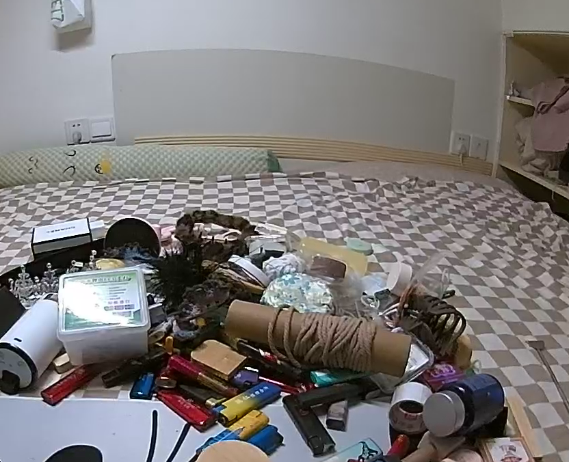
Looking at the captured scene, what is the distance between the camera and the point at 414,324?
473mm

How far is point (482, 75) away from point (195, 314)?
1.49 meters

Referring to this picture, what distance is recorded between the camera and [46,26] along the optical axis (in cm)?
113.9

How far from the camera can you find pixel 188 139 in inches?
53.27

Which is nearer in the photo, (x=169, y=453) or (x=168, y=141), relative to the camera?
(x=169, y=453)

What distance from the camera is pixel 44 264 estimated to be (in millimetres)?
588

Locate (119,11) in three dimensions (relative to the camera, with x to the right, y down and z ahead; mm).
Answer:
(-471, -748, 1177)

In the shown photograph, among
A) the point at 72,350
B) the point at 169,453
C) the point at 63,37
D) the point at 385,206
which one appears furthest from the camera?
the point at 63,37

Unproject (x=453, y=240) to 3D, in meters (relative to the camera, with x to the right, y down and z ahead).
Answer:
(0.387, 0.002, 0.914)

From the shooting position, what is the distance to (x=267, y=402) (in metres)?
0.41

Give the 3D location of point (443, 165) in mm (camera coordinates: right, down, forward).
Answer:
(606, -273, 1521)

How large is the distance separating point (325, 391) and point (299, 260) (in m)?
0.23

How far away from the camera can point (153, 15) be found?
3.948 ft

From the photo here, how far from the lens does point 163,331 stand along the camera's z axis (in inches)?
18.38

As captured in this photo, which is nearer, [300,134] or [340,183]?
[340,183]

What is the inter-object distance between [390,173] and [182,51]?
0.75 metres

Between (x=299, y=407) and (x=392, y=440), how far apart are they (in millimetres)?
100

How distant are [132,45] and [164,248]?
86.3cm

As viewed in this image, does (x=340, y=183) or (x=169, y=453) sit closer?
(x=169, y=453)

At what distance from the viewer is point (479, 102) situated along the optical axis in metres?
1.46

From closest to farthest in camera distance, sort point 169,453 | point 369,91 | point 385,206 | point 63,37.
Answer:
point 169,453
point 385,206
point 63,37
point 369,91

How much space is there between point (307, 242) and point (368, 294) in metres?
0.14

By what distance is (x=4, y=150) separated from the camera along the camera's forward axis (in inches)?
48.92
